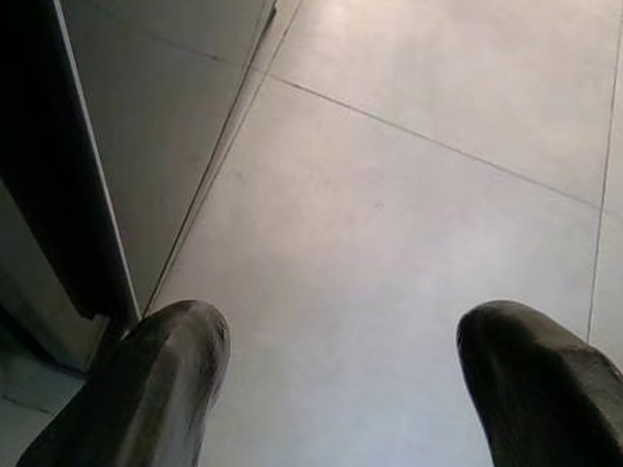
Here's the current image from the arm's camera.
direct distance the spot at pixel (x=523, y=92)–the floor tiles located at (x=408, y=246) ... 40.7 cm
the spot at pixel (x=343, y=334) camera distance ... 80.1 cm
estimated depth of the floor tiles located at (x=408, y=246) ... 88.4 cm
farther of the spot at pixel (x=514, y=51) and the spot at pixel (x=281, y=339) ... The spot at pixel (x=514, y=51)
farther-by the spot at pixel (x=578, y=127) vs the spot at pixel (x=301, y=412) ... 31.8 cm
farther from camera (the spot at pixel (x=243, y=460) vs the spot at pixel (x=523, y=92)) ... The spot at pixel (x=523, y=92)
